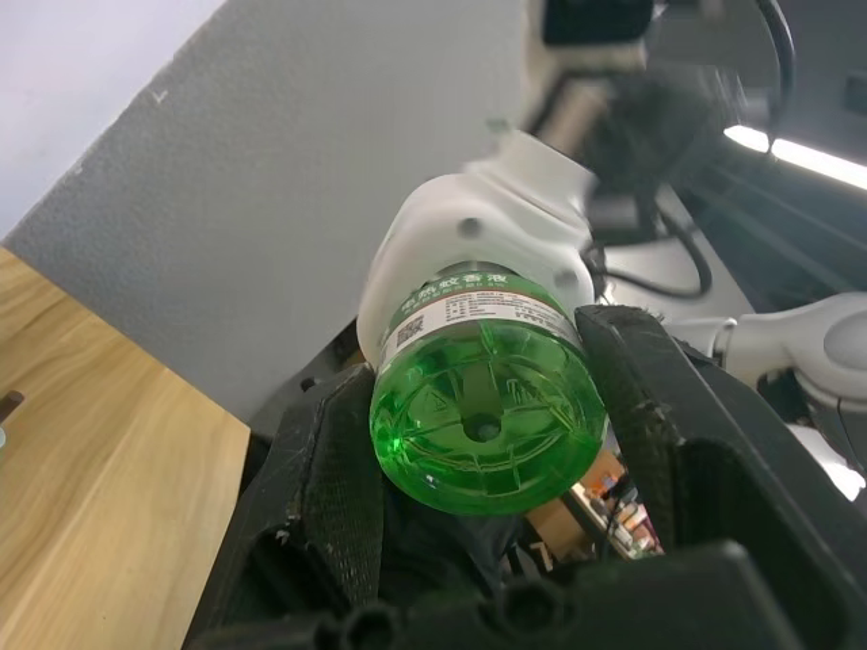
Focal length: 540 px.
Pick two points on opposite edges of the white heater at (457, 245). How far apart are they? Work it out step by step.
Actual size ≈ 6.0 cm
Opposite edges: (369, 265), (585, 217)
Apparent size = sqrt((585 - 369)^2 + (265 - 217)^2) = 221 px
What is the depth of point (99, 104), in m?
0.575
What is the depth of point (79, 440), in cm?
34.6
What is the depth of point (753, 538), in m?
0.066
